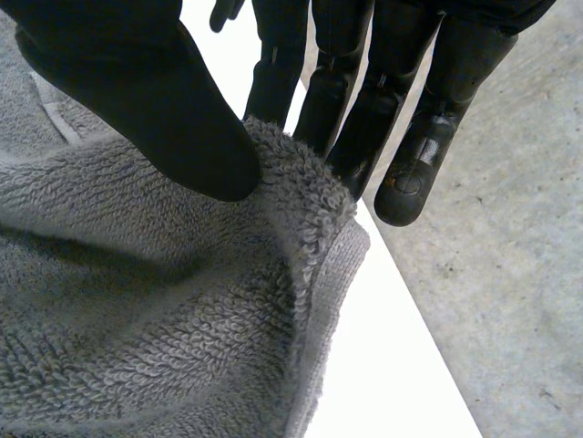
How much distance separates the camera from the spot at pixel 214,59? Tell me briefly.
About 51.9 centimeters.
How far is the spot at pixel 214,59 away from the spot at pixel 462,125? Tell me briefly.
I'd say 40.2 centimeters.
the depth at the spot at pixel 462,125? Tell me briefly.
The camera is 58.0 centimeters from the spot at pixel 462,125.
